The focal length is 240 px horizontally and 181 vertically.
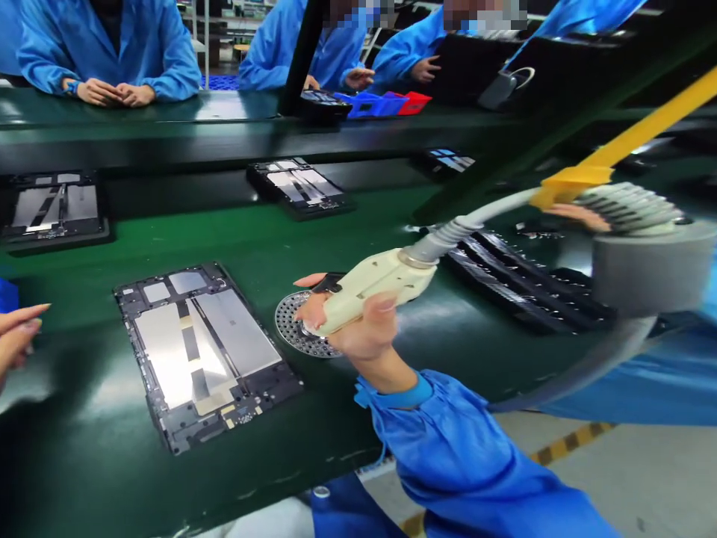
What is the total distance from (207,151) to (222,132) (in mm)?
95

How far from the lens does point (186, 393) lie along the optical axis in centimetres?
19.3

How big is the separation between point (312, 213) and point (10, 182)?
0.603m

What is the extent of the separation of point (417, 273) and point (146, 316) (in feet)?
0.911

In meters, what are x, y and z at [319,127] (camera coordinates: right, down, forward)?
(-0.117, -0.638, 0.848)

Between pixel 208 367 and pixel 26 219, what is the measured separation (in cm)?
43.5

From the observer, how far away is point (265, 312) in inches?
11.84

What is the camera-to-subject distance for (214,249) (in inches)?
13.27

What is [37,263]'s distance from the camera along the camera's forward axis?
17.3 centimetres

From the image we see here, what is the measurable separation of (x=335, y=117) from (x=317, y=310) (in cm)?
94.3

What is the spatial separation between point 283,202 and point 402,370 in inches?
16.60

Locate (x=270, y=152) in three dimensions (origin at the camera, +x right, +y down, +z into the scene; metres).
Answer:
(-0.282, -0.562, 0.825)

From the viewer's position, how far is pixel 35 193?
21.5 cm

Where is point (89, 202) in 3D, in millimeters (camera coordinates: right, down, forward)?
(-438, -163, 259)

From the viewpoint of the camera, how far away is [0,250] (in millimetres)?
150

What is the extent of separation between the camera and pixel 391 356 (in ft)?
0.811

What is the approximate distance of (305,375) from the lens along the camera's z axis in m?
0.292

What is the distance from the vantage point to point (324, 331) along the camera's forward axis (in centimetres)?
24.4
